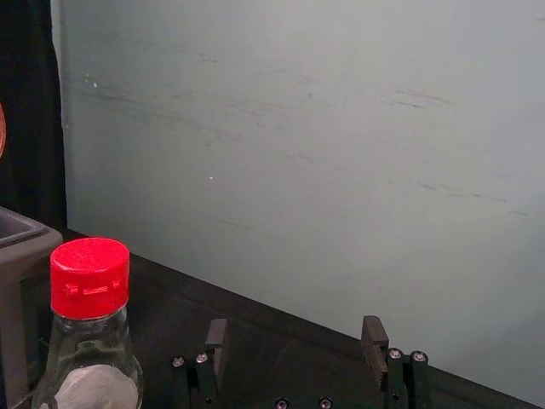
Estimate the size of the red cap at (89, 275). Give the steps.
Real span ≈ 3.3 cm
Edge pixels: (89, 238), (89, 318)
Apparent span = 318 − 238 = 80 px
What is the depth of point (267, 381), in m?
0.30
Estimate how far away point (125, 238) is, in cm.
85.1
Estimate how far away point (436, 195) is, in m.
0.59
